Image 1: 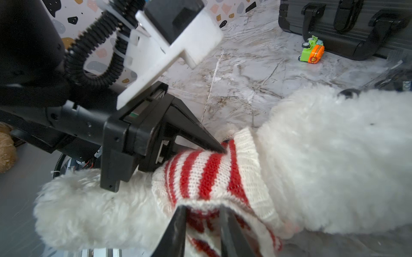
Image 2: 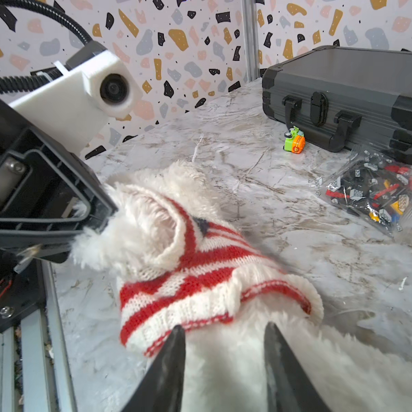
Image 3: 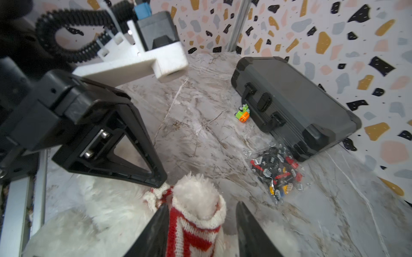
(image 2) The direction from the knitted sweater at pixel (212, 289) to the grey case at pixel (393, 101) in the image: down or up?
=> up
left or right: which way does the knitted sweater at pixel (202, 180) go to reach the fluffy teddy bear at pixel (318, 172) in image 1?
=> right
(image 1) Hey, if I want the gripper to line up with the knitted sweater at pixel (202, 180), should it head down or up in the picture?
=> up
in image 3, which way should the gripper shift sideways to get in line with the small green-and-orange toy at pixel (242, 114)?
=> right
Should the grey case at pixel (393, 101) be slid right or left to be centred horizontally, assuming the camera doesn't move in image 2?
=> left
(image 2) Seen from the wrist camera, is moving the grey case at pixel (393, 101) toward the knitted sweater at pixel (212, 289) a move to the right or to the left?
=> left
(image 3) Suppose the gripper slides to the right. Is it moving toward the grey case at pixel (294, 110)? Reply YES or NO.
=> YES
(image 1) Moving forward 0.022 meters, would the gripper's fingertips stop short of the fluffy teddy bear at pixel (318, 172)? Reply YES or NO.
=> NO
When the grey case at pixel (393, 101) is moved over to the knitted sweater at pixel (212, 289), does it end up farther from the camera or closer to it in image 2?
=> closer
